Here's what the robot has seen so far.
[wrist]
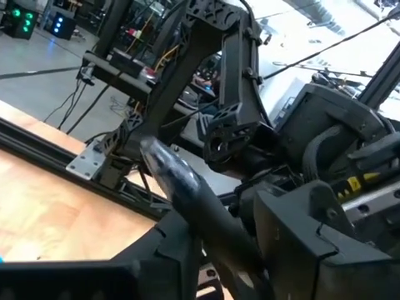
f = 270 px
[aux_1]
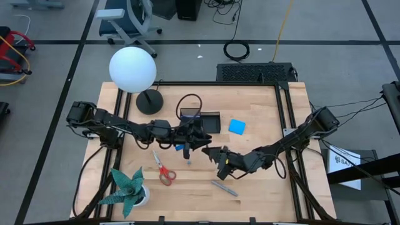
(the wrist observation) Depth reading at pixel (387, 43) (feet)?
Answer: About 11 ft
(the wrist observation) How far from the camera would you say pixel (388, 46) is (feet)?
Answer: About 11 ft
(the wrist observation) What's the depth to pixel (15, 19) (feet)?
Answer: About 13 ft
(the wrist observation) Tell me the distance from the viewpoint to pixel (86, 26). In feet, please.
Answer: About 17 ft
